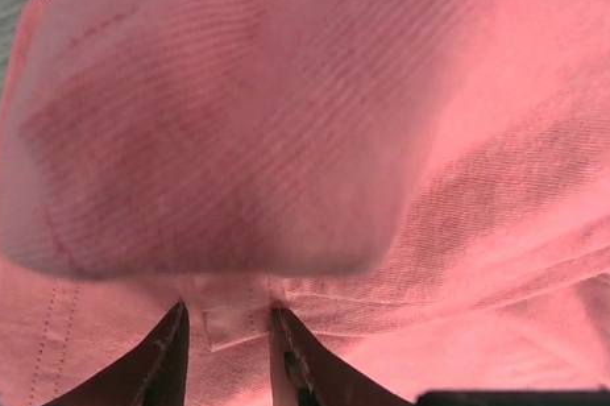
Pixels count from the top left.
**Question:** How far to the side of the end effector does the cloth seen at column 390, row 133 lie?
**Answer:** 1.4 inches right to line up with the cloth seen at column 390, row 133.

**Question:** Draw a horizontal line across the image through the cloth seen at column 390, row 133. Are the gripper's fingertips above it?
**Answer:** No.

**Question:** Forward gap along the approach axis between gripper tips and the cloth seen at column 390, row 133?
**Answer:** 0.4 inches forward.

